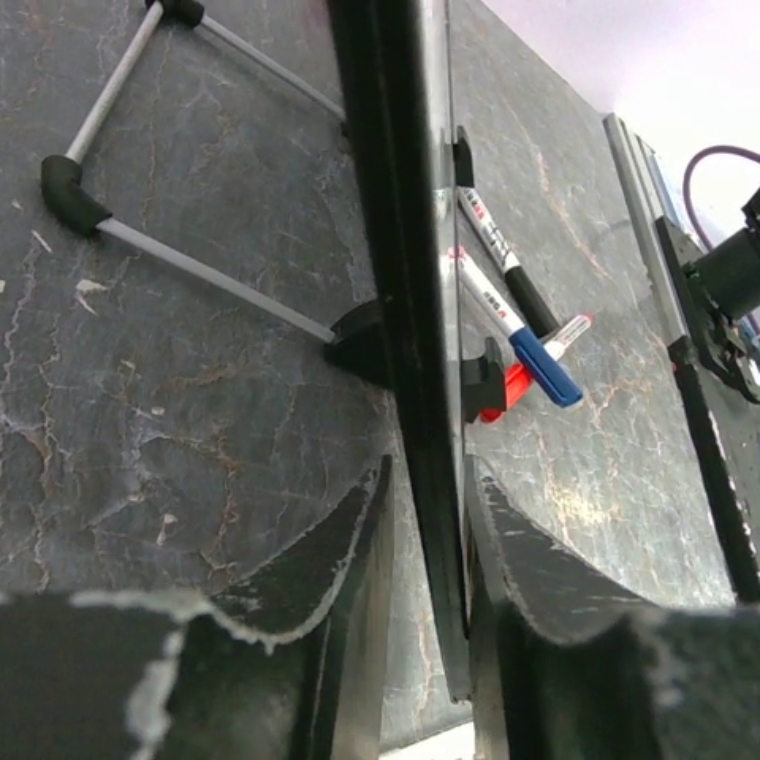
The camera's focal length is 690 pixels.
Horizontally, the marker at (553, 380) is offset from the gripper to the right.
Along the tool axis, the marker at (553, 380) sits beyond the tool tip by 11.6 cm.
